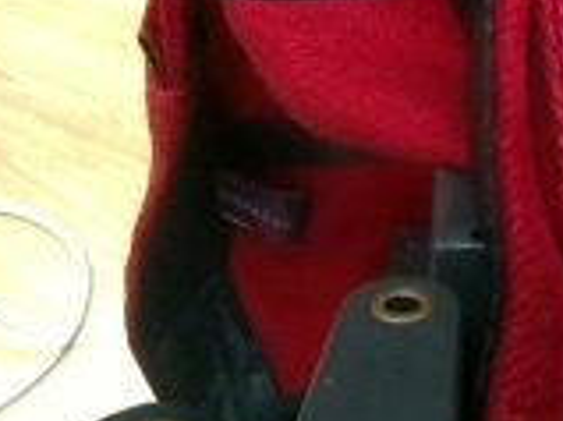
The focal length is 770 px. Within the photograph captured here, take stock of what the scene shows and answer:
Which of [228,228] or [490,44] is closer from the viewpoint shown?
[490,44]

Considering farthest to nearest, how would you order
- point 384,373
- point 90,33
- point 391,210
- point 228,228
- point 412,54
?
point 90,33 → point 228,228 → point 391,210 → point 412,54 → point 384,373

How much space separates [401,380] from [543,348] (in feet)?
0.06

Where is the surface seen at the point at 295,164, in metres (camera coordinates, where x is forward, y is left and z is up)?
(0.164, -0.004, 0.010)

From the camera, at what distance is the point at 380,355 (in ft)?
0.22

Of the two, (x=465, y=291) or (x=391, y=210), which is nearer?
(x=465, y=291)

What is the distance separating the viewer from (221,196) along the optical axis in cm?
17.1

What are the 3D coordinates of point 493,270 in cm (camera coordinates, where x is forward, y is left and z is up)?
(7.9, -2.2, -0.6)

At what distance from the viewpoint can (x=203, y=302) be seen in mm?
171

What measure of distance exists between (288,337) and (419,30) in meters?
0.08

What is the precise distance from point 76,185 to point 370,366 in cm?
41.2

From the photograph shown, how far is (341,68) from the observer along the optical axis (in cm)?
13.1

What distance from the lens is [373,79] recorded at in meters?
0.13

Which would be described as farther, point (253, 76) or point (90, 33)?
point (90, 33)

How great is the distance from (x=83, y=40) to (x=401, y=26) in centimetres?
47.0

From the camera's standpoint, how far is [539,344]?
0.244 ft

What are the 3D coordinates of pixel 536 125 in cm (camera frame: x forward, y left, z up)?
(8.1, -2.8, 0.9)

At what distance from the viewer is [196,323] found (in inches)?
6.68

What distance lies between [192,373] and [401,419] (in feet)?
0.36

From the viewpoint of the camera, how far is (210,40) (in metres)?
0.16

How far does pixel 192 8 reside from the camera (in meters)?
0.15

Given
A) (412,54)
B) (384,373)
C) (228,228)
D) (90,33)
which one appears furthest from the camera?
(90,33)

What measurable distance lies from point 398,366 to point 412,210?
8.2cm
